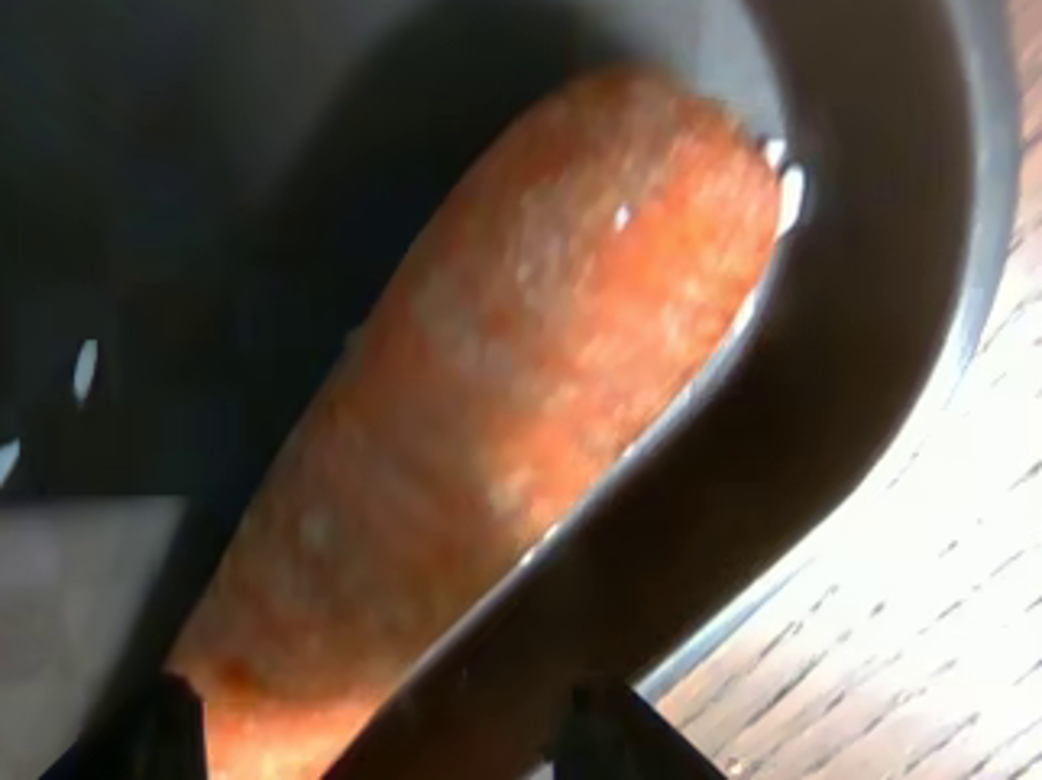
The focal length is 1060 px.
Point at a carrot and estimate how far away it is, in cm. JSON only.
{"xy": [461, 451], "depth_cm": 9.0}
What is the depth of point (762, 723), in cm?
13.5
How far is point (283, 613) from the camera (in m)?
0.101
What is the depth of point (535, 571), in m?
0.124
